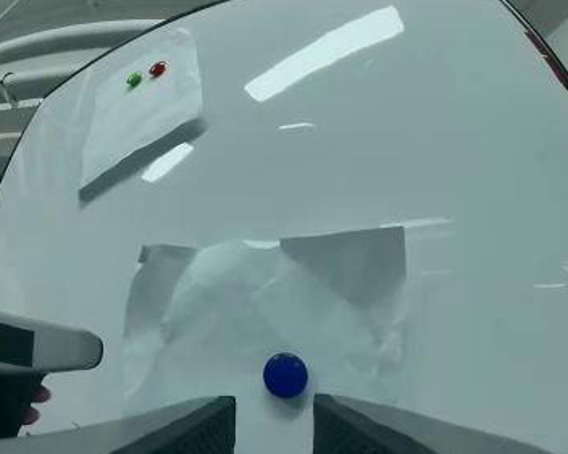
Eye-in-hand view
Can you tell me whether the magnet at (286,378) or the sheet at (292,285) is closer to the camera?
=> The magnet.
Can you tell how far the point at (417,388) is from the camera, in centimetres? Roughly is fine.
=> 12 centimetres.
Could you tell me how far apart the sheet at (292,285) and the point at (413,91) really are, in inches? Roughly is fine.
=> 8 inches.
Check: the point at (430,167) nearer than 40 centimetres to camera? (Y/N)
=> Y.
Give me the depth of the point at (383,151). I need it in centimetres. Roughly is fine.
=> 19 centimetres.
